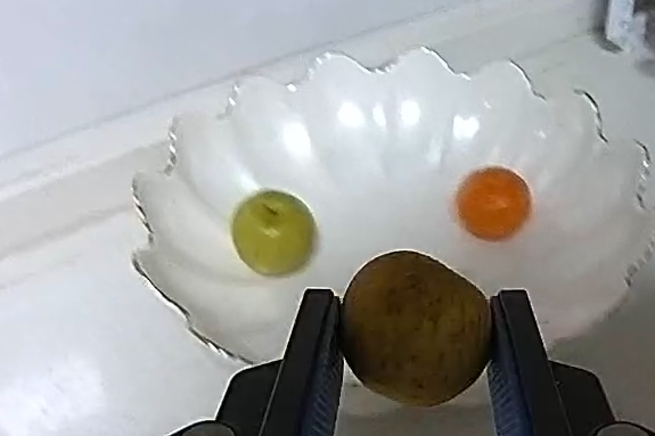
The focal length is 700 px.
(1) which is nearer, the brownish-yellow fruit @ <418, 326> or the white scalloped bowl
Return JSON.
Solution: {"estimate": "brownish-yellow fruit"}
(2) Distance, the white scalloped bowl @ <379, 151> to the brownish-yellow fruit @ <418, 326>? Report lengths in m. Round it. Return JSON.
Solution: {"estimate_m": 0.37}
